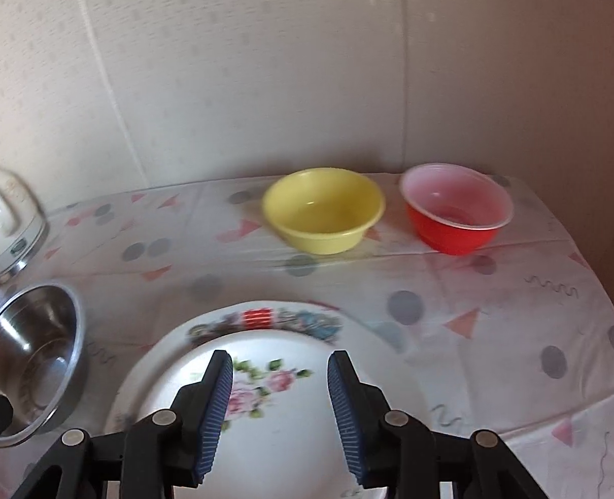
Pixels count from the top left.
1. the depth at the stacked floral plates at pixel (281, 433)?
16.8 cm
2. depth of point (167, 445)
6.1 cm
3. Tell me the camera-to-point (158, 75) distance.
32.2 cm
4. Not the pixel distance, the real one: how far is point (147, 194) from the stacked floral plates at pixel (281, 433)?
38.7 cm
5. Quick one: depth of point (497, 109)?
37.4 cm
